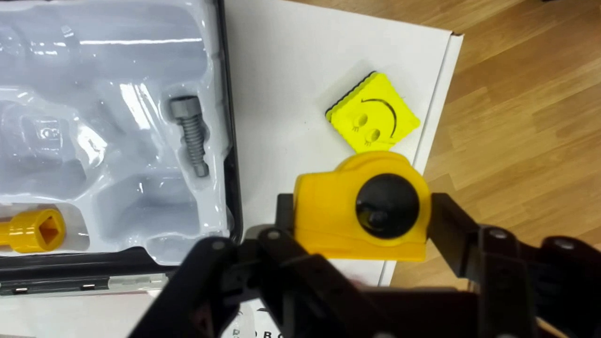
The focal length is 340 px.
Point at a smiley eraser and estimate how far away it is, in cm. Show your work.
Pixel: (376, 113)
Opposite edges: (351, 90), (394, 145)
Apparent size = sqrt((394 - 351)^2 + (145 - 90)^2) = 70 px
Physical size: about 5.2 cm
Depth = focal length * physical size / apparent size = 340 * 5.2 / 70 = 25.3 cm
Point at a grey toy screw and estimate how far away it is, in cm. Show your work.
Pixel: (192, 134)
Opposite edges: (183, 96), (199, 177)
Apparent size = sqrt((199 - 183)^2 + (177 - 96)^2) = 83 px
Physical size: about 5.3 cm
Depth = focal length * physical size / apparent size = 340 * 5.3 / 83 = 21.7 cm
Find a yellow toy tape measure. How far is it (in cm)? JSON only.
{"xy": [347, 211], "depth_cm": 15.8}
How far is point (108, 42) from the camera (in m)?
0.231
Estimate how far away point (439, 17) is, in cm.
35.8
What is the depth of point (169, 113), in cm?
21.7
